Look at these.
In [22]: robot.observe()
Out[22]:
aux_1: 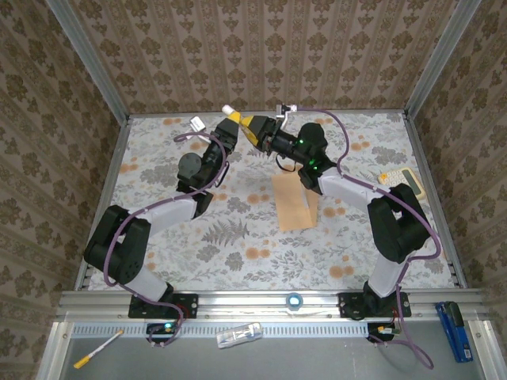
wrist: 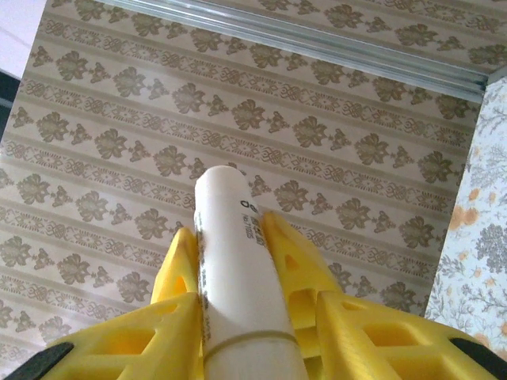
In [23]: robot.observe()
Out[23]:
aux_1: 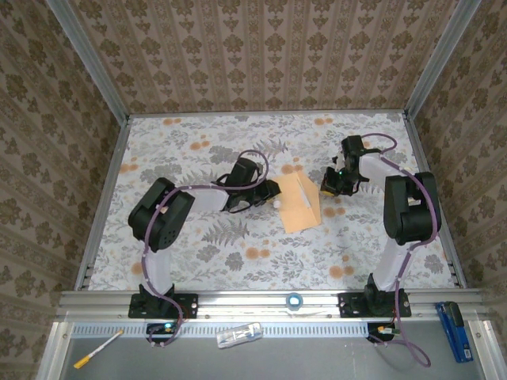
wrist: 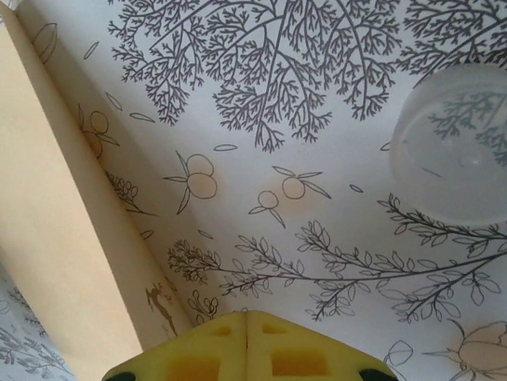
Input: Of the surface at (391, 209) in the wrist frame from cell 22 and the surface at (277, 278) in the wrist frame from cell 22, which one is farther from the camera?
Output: surface at (391, 209) in the wrist frame from cell 22
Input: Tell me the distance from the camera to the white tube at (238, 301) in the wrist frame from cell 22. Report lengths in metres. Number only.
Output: 0.080
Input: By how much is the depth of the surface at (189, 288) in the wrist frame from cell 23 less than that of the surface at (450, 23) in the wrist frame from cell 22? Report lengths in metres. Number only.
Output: 0.370
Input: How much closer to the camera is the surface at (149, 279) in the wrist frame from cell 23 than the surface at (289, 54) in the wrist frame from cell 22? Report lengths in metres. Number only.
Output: 0.533
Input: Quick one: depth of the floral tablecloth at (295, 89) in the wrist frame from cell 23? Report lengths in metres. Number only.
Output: 0.092
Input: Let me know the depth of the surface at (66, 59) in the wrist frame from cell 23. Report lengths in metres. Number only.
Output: 0.119
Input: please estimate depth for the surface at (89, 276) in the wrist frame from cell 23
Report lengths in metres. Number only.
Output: 0.156
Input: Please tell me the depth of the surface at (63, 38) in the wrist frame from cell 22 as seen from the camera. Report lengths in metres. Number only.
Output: 0.679
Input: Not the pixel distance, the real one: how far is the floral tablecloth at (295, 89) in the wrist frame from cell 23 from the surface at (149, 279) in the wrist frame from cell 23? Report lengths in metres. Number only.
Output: 0.086
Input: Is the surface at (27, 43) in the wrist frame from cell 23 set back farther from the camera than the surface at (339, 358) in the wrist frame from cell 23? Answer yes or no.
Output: Yes.
